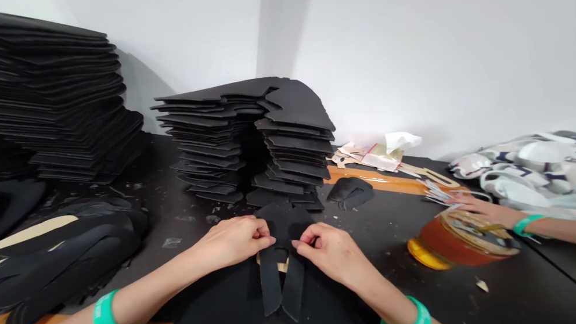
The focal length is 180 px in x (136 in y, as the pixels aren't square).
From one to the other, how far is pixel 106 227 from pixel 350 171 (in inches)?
22.21

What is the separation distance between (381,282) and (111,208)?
414mm

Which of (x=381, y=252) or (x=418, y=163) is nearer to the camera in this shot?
(x=381, y=252)

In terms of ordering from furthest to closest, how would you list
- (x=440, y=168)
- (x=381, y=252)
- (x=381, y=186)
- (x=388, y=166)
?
(x=440, y=168)
(x=388, y=166)
(x=381, y=186)
(x=381, y=252)

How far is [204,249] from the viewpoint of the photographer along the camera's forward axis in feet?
0.659

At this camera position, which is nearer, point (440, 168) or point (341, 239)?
point (341, 239)

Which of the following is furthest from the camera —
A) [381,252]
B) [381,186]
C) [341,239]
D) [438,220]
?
[381,186]

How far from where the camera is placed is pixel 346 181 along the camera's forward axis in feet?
1.686

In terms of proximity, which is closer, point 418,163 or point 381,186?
point 381,186

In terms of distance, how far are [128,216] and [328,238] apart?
12.37 inches

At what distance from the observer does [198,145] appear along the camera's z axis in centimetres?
29.5

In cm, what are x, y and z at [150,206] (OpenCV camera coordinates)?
(-26.6, 11.4, 33.2)

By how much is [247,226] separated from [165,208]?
19.9cm

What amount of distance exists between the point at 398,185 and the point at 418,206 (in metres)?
0.092

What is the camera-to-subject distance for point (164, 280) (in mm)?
167

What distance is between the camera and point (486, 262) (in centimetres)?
24.6

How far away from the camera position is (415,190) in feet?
1.718

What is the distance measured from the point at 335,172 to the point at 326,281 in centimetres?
35.7

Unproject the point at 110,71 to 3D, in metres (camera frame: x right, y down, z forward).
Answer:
(-0.391, -0.263, 0.398)

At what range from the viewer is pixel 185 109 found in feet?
0.823

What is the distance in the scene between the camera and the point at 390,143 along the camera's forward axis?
1.852ft

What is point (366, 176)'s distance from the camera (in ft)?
1.813

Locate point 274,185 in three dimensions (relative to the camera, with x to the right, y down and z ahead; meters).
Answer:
(-0.024, 0.057, 0.330)
